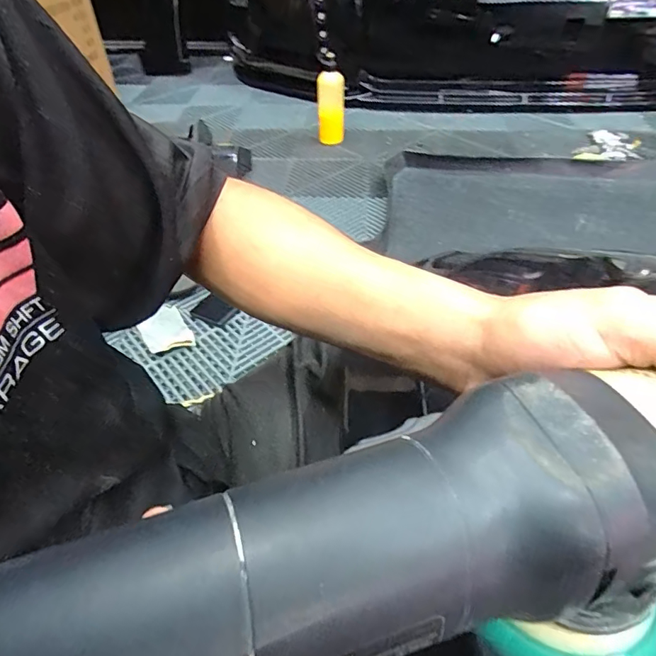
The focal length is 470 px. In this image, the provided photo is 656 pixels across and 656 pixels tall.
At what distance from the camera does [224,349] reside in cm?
74.3

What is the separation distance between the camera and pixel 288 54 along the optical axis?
4.909 ft

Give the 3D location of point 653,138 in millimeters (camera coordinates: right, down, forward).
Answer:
(890, -518, 1290)

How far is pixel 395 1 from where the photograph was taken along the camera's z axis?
139.7cm

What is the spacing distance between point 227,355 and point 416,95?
3.647ft

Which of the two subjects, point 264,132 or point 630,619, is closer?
point 630,619

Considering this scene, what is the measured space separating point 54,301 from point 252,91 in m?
1.62

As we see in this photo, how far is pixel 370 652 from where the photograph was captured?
0.412ft

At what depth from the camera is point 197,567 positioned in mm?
134

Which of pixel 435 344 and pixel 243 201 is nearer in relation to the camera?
pixel 435 344

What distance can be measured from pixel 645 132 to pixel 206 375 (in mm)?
1382

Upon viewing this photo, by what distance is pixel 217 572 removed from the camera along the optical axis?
132 millimetres

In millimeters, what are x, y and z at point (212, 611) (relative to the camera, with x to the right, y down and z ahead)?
(-31, 75, 125)

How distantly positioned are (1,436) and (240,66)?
1705 mm

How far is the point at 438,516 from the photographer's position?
136mm

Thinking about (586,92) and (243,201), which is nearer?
(243,201)

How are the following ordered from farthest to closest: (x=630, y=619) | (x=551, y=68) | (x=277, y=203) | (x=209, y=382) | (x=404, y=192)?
(x=551, y=68), (x=404, y=192), (x=209, y=382), (x=277, y=203), (x=630, y=619)

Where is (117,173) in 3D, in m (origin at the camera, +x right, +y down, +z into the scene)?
(-0.116, -0.085, 0.261)

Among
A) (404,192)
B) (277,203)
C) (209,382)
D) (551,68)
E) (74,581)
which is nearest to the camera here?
(74,581)

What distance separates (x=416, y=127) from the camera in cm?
136.3

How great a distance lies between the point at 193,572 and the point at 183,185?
246 mm

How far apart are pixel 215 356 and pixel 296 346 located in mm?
302

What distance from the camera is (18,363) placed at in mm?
236
